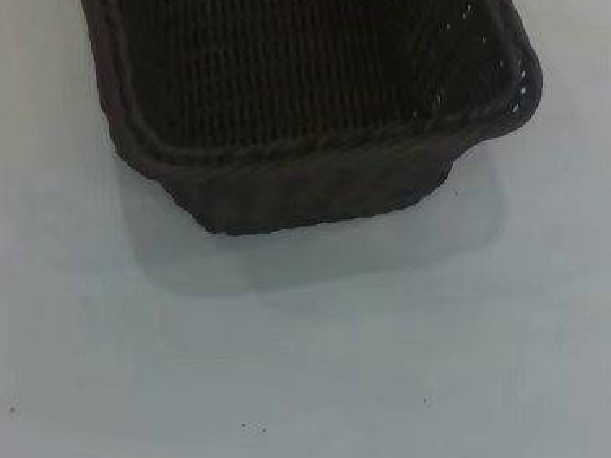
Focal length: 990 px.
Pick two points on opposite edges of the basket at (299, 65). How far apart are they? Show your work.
Real size: about 20.2 cm
Opposite edges: (95, 69), (540, 69)
Size in the image = 540 - 95 = 445 px
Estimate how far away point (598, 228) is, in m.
0.53
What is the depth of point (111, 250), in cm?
49.8
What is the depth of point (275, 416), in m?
0.46
